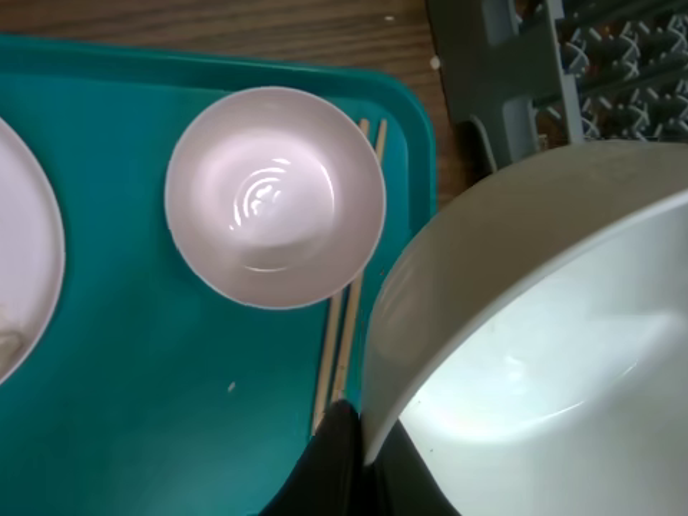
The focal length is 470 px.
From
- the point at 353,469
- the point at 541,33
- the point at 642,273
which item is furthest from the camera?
the point at 541,33

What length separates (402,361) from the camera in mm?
77

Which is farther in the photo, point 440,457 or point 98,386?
point 98,386

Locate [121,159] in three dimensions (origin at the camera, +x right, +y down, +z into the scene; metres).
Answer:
(-0.128, -0.057, 0.273)

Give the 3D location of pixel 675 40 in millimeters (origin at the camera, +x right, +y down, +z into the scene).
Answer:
(261, -171, 352)

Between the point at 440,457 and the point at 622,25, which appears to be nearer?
the point at 440,457

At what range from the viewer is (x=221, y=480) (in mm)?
298

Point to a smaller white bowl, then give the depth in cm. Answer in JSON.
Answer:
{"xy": [274, 194], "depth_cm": 29.5}

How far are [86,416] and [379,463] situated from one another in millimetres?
265

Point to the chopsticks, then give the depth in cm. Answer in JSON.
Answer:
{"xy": [349, 334], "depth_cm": 31.5}

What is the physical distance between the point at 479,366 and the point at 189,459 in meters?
0.229

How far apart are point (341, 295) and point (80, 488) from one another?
19.1cm

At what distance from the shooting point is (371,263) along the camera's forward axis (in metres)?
0.322

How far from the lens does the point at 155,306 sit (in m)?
0.282

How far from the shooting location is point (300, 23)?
302 mm

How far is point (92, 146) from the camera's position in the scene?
0.268 m

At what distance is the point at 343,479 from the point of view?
6.3 centimetres

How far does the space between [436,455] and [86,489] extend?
24.1 cm

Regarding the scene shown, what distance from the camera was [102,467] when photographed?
277 mm
